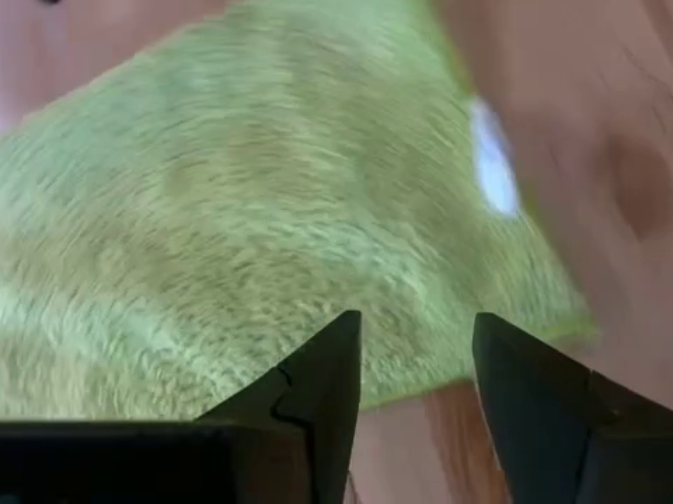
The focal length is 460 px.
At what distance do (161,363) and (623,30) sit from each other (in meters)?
0.189

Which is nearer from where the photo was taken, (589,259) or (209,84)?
(589,259)

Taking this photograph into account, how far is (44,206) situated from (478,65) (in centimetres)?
17.7

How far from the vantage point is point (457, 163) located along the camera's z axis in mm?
144

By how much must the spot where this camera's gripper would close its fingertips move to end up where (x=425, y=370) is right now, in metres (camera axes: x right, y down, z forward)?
(0.005, 0.016, 0.027)

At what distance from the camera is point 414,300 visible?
14.0cm

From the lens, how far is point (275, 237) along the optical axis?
160 millimetres

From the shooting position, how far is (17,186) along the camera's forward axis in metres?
0.202

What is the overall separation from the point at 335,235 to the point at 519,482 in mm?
94

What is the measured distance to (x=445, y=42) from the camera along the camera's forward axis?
0.153 meters

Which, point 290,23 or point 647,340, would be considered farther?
point 290,23

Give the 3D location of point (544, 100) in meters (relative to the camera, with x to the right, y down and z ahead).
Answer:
(0.066, -0.049, 0.139)

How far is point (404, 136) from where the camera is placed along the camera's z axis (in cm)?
15.1

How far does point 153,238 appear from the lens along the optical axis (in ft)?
0.576

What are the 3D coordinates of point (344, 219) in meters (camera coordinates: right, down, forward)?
(0.003, -0.011, 0.153)

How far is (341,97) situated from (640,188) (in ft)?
0.333

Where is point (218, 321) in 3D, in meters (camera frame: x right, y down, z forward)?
(-0.040, 0.024, 0.160)

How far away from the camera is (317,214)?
0.512ft

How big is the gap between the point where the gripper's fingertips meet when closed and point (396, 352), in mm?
33

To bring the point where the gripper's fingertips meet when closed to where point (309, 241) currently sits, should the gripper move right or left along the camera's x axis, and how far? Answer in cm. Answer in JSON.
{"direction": "left", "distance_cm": 3.1}

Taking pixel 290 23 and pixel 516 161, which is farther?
pixel 290 23

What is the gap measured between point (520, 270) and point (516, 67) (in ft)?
0.221

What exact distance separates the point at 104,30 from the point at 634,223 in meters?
0.221

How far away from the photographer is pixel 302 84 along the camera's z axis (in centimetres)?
16.8

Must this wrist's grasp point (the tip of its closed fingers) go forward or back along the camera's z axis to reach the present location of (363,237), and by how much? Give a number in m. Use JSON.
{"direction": "forward", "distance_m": 0.042}
